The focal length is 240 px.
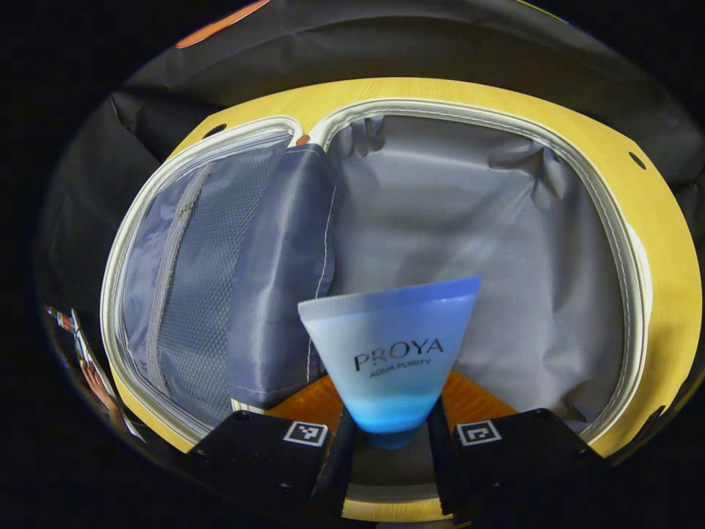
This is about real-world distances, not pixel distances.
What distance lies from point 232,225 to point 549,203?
237mm

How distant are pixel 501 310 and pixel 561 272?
57 millimetres

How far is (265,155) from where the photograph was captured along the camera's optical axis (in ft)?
0.525

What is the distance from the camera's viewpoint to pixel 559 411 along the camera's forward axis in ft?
0.258

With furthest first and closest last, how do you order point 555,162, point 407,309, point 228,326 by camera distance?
1. point 555,162
2. point 228,326
3. point 407,309

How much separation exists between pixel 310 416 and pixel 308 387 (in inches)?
0.95

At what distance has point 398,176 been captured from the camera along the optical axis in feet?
0.572

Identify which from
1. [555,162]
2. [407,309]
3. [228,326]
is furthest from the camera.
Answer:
[555,162]

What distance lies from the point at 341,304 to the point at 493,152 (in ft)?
0.626

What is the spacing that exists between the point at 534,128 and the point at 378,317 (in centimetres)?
19.6

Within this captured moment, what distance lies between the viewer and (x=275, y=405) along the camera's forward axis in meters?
0.082

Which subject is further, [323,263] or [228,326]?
[323,263]

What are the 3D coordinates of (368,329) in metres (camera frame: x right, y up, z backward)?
(0.004, -0.021, -0.062)

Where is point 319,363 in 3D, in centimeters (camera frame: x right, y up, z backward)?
(-2.0, -5.9, -11.4)

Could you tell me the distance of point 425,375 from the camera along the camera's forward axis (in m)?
0.071

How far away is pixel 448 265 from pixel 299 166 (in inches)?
4.59

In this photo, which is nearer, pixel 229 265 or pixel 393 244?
pixel 229 265

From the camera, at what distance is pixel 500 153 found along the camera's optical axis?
0.484 feet

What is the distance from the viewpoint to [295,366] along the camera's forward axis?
9.7 cm

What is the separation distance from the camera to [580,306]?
0.310ft

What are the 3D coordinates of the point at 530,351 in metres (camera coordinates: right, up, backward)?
(0.113, -0.067, -0.109)

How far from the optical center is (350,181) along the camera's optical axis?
16.9 cm

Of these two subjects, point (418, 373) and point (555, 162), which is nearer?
point (418, 373)
